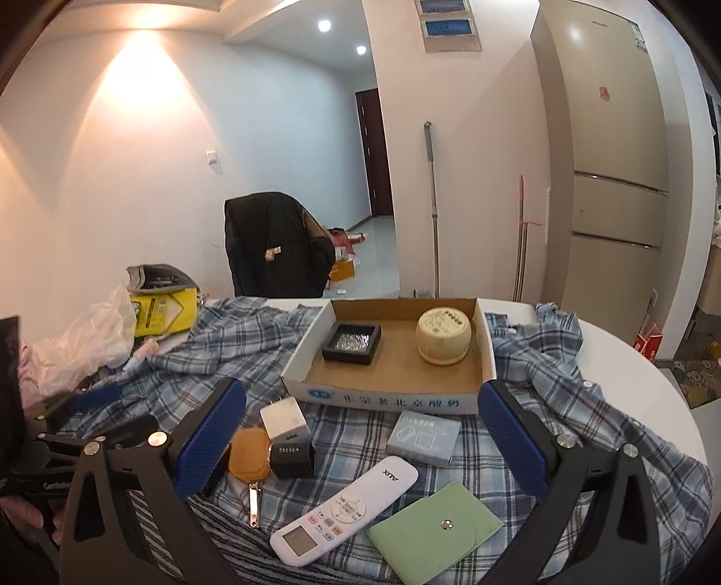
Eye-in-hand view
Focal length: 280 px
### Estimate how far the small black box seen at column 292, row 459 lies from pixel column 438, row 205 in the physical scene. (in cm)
Roughly 155.3 centimetres in a straight line.

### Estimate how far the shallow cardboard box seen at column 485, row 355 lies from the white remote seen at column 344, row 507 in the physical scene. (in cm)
Roughly 23.5 centimetres in a straight line.

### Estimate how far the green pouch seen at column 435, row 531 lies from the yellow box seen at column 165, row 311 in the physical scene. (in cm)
Roughly 67.7 centimetres in a straight line.

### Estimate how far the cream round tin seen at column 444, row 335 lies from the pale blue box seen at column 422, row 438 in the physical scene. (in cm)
Roughly 13.1 centimetres in a straight line.

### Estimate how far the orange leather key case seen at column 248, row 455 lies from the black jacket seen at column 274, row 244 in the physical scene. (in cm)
Roughly 138.7 centimetres in a straight line.

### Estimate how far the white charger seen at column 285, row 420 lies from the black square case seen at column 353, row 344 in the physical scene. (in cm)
Roughly 15.2 centimetres in a straight line.

